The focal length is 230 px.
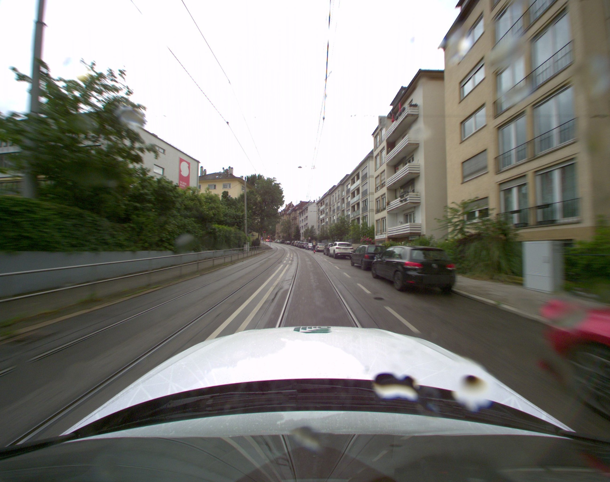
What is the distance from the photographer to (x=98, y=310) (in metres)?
5.25

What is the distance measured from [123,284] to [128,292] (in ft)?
5.81

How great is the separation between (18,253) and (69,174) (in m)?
2.71

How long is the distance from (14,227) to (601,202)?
58.5 ft

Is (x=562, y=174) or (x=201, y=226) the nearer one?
(x=562, y=174)

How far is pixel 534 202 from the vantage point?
963 centimetres

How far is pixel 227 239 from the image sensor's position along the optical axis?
945 inches

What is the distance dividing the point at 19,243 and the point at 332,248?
19.7 m

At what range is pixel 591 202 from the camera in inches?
304

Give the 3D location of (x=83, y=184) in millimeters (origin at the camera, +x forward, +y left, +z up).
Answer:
(8170, 8084, 1941)

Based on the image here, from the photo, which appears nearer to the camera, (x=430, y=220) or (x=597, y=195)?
(x=597, y=195)

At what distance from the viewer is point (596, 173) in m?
7.74

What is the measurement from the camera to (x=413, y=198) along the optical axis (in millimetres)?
20885

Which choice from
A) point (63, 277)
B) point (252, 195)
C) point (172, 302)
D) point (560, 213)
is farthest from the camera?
point (252, 195)

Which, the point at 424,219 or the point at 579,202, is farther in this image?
the point at 424,219

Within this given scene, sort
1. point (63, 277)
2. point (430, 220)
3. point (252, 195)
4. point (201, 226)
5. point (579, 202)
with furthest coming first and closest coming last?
point (252, 195) > point (430, 220) > point (201, 226) > point (579, 202) > point (63, 277)

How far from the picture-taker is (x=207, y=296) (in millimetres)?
6540

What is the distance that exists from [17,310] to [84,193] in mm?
4997

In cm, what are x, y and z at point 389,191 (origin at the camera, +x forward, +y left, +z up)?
(2596, -911, 538)

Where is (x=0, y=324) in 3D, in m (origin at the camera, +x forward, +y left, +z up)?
(4.06, 5.49, -1.49)

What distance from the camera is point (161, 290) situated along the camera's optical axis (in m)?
7.40

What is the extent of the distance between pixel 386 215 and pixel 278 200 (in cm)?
3981

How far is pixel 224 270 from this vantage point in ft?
41.2
